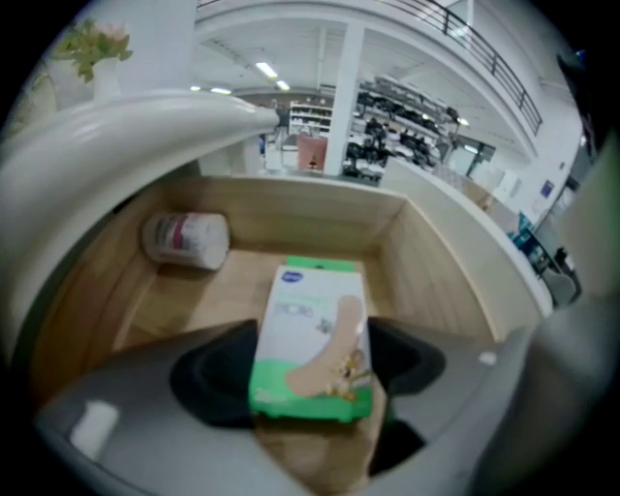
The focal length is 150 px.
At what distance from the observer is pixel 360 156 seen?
207.6 cm

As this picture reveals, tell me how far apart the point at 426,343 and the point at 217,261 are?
0.535 feet

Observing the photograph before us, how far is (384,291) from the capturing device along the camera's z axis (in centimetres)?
13.5

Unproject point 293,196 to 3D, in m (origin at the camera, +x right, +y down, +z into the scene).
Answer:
(-0.016, -0.046, 0.124)

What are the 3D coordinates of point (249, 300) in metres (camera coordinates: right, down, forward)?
(-0.053, 0.045, 0.117)

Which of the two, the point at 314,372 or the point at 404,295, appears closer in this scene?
the point at 314,372

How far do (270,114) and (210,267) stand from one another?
202 mm

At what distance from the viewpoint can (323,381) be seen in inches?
2.55

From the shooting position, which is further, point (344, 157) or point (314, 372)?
point (344, 157)

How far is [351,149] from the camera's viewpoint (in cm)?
200.9

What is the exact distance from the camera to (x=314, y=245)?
0.531ft

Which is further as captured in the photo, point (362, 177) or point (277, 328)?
point (362, 177)

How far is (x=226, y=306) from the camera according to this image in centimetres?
11.0

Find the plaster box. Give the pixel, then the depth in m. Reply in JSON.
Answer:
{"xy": [311, 339], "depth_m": 0.082}

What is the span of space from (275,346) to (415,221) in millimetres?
140

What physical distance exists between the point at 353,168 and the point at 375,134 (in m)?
0.65

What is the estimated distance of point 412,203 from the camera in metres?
0.11

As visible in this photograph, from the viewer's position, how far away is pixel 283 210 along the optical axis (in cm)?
13.4
